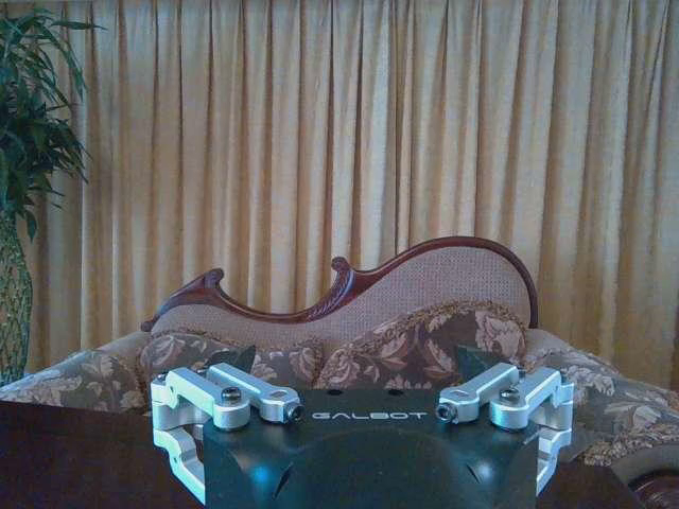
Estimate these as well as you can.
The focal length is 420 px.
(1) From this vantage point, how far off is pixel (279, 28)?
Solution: approximately 227.7 cm
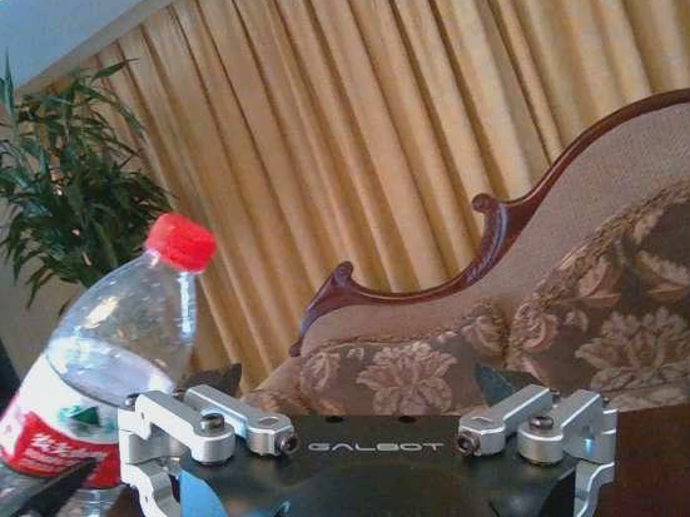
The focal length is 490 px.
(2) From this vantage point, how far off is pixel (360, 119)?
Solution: approximately 225.3 cm
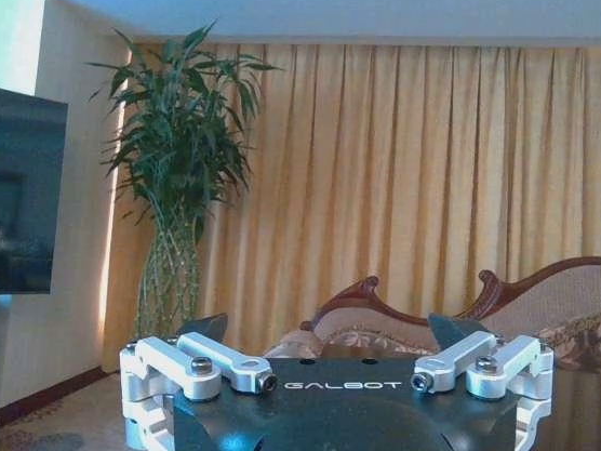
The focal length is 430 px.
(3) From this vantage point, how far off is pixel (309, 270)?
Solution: approximately 275.5 cm
